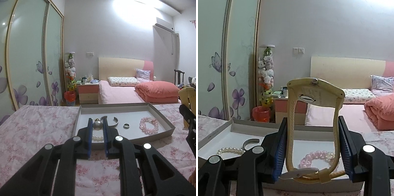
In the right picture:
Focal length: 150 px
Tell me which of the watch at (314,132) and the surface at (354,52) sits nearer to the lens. watch at (314,132)
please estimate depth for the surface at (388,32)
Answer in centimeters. 190.0
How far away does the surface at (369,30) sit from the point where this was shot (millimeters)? 1944
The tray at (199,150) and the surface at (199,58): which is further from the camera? surface at (199,58)
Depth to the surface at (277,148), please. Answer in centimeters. 8.3
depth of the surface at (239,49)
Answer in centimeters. 174.7
